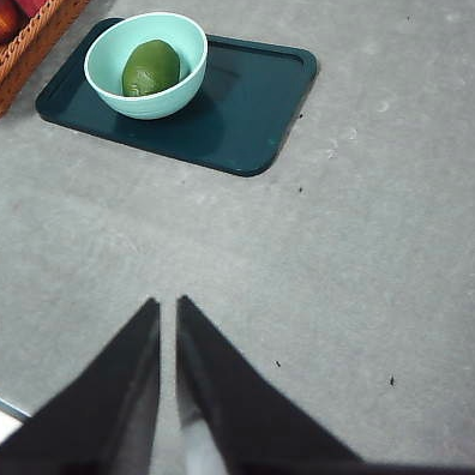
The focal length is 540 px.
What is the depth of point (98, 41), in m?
0.531
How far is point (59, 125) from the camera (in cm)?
56.3
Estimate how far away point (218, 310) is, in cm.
41.2
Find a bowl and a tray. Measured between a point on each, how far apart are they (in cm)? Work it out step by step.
Bowl: at (106, 58), depth: about 53.4 cm
Tray: at (232, 130), depth: about 51.0 cm
Gap across the image: about 14.2 cm
Depth gap = 53.4 - 51.0 = 2.4 cm
Distance = sqrt(gap across the image^2 + depth gap^2) = sqrt(14.2^2 + 2.4^2) = 14.4 cm
